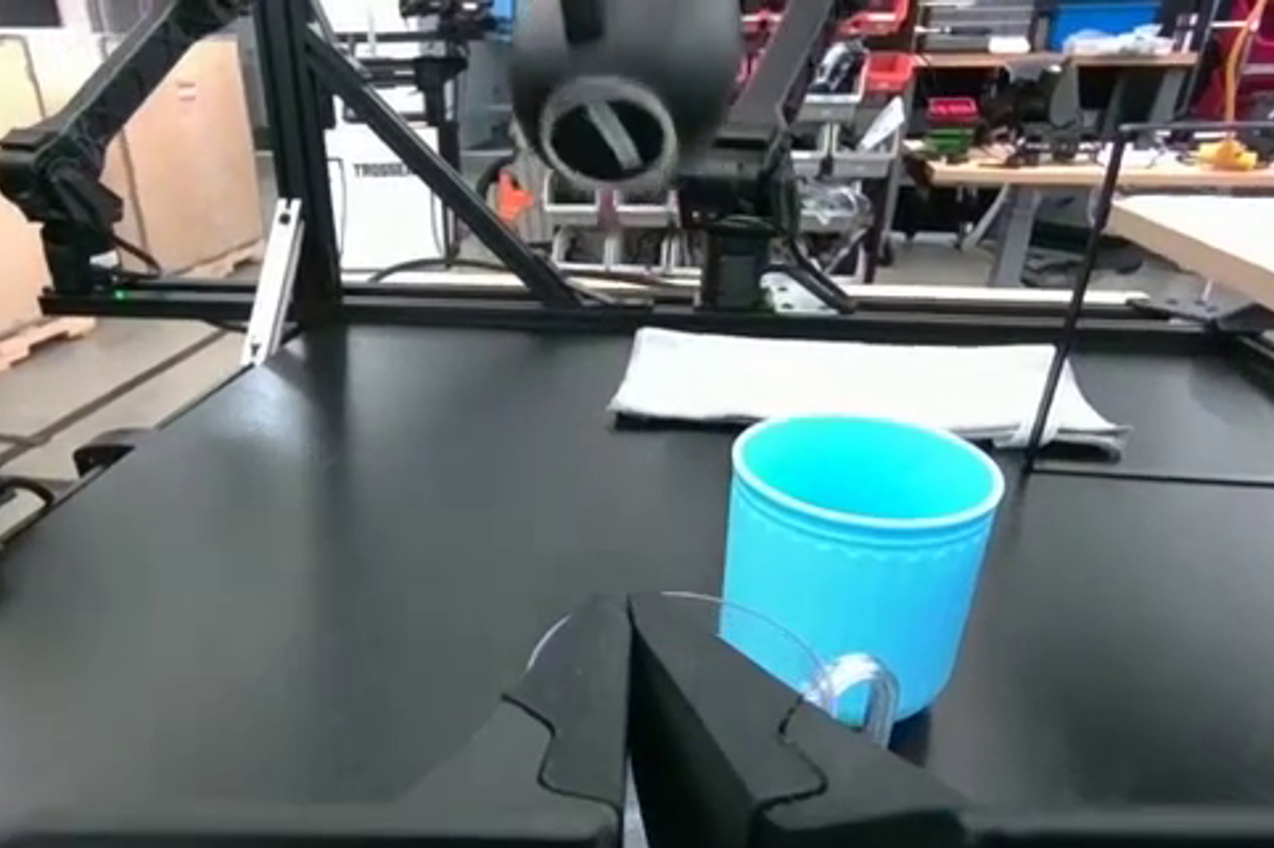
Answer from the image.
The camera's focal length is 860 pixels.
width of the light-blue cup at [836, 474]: 3 in
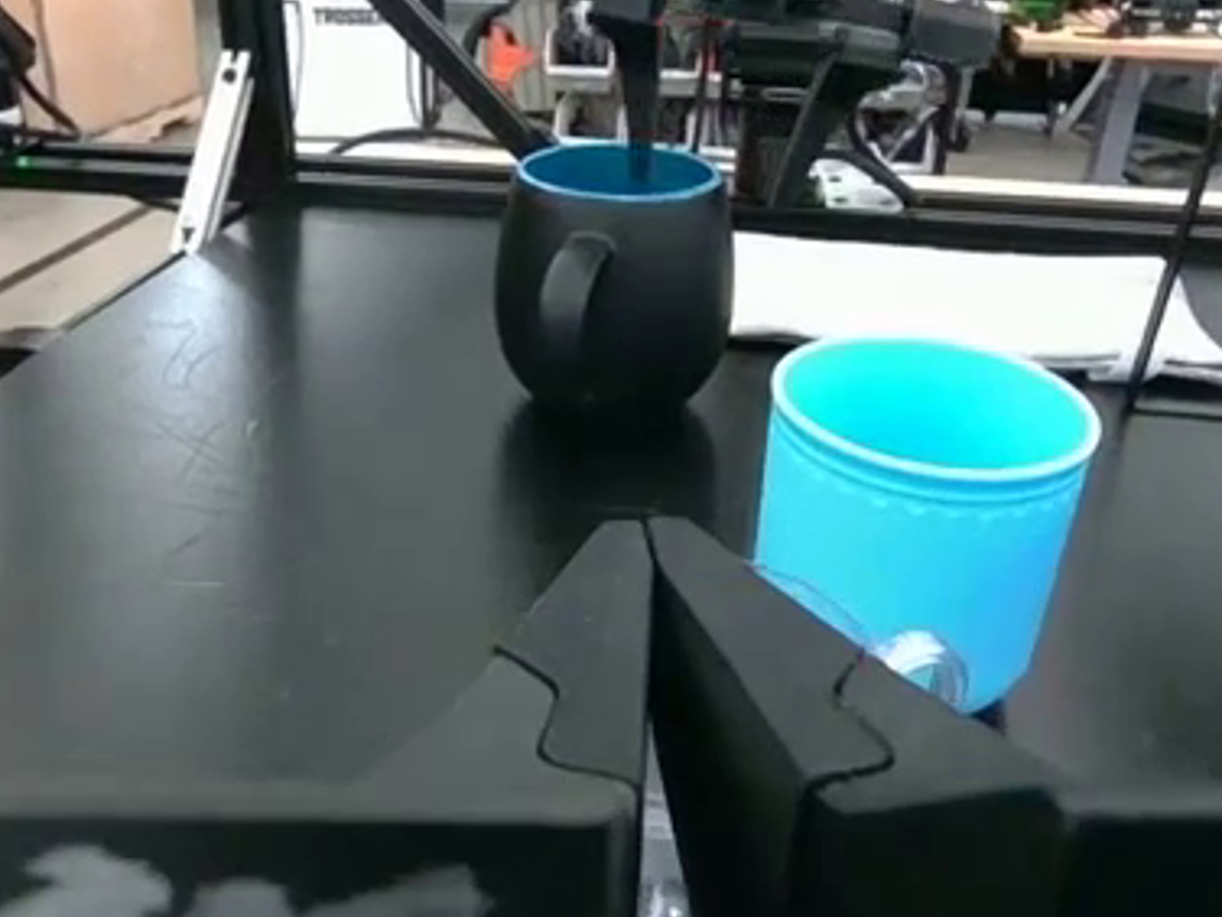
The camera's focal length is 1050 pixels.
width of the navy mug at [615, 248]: 4 in
